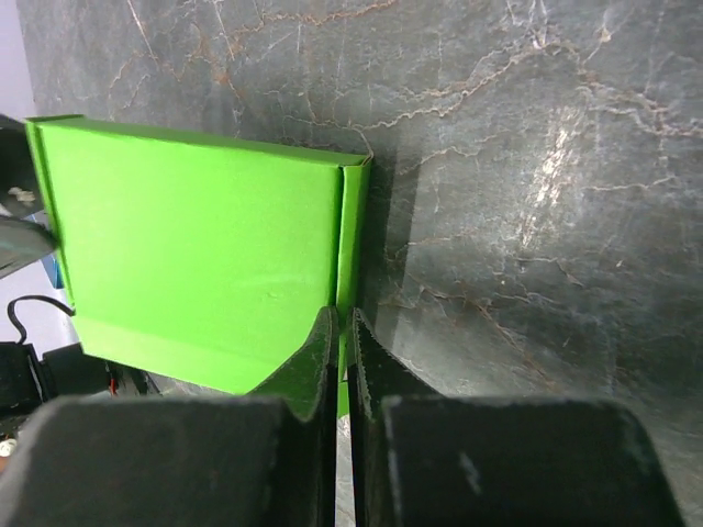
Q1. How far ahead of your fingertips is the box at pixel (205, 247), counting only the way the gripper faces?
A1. I'd say 0.023 m.

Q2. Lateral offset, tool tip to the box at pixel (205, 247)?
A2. About 0.050 m to the left, I think.

